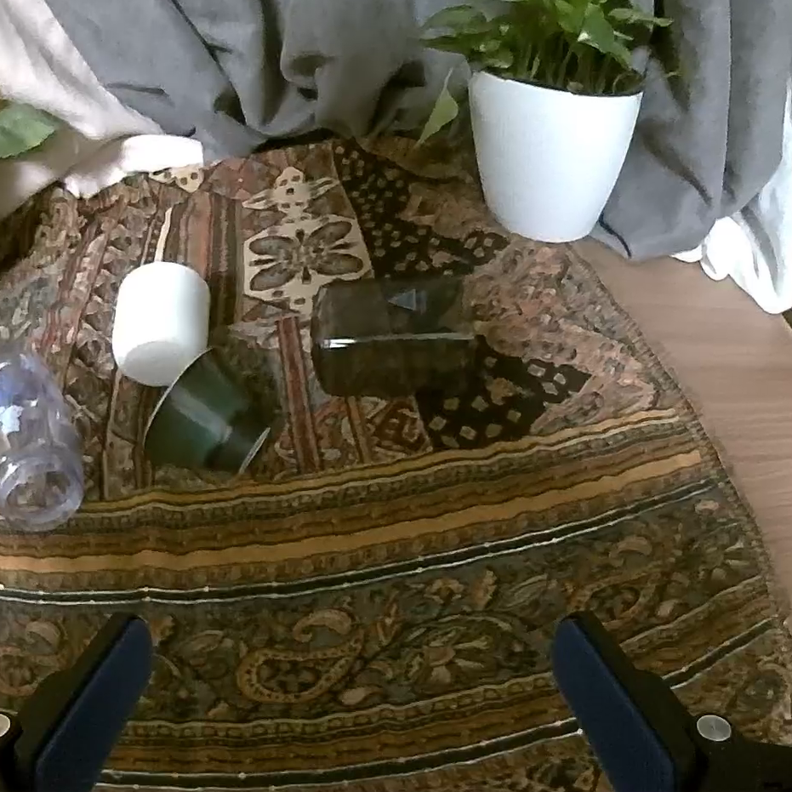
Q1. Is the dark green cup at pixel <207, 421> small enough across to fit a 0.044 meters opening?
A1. nope

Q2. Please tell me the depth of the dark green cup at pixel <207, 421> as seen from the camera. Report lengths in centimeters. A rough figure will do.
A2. 28 centimeters

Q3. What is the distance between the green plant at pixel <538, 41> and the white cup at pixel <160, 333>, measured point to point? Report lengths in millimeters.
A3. 346 millimeters

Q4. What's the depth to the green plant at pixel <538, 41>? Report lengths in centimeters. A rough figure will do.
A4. 27 centimeters

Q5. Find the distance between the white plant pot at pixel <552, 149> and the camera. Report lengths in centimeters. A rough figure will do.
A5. 32 centimeters

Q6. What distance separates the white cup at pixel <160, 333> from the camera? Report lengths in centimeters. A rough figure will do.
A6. 31 centimeters

